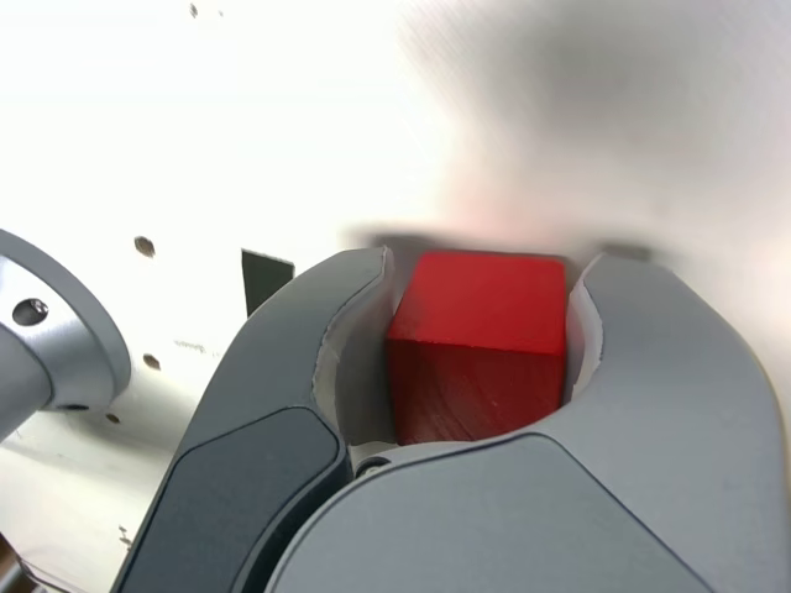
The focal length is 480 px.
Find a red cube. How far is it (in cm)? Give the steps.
Pixel: (476, 334)
Opposite edges: (386, 348), (564, 348)
Size in the image = 564 - 386 = 178 px
True size ~ 3.9 cm
Distance = focal length * true size / size in the image = 480 * 3.9 / 178 = 10.5 cm
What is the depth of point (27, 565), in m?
0.506
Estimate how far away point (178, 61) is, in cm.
13.2
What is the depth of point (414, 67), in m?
0.117
